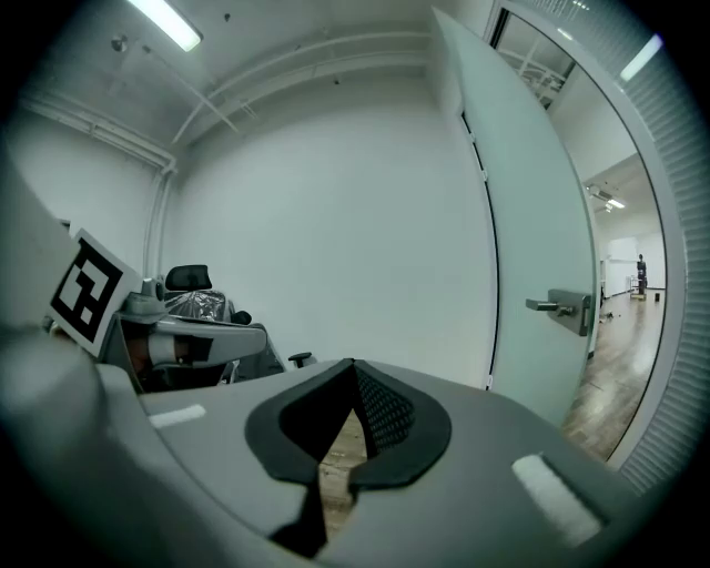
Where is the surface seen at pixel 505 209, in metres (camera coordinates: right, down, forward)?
(0.818, -0.399, 0.695)

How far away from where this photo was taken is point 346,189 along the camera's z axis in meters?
1.143

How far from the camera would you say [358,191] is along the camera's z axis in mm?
1125

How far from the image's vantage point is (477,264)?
0.937 meters

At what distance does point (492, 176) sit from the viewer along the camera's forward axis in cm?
74.5

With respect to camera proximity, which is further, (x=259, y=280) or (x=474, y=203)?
(x=259, y=280)

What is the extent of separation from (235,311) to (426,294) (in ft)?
5.188

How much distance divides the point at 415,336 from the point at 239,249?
5.290ft

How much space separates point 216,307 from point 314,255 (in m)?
0.725

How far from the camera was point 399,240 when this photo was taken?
3.503ft

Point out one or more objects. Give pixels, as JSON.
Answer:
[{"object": "lit corridor", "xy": [627, 334]}, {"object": "handle", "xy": [560, 307]}]

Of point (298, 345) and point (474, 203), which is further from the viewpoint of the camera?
point (298, 345)

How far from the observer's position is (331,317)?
1.165m

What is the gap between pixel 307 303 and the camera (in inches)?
47.10

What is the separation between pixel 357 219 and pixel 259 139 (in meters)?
1.522

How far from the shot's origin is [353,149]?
1136 millimetres

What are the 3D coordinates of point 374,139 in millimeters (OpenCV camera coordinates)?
(148, -1148, 1105)
